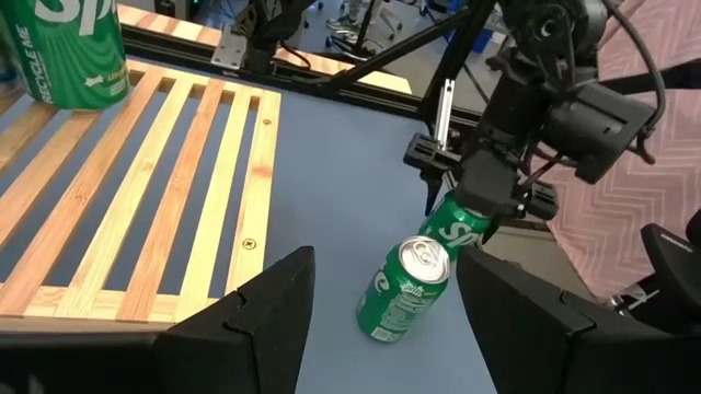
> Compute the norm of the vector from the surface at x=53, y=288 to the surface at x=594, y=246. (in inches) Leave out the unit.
95.9
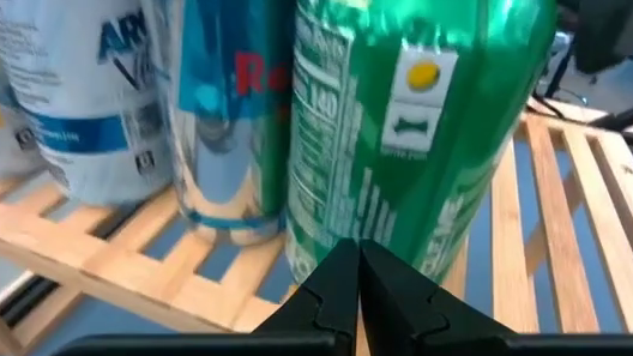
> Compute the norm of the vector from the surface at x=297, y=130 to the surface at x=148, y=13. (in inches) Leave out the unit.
2.3
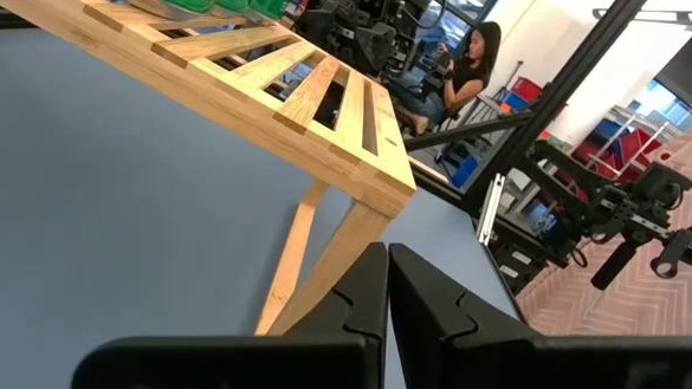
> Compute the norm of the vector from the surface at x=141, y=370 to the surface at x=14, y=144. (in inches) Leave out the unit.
14.8
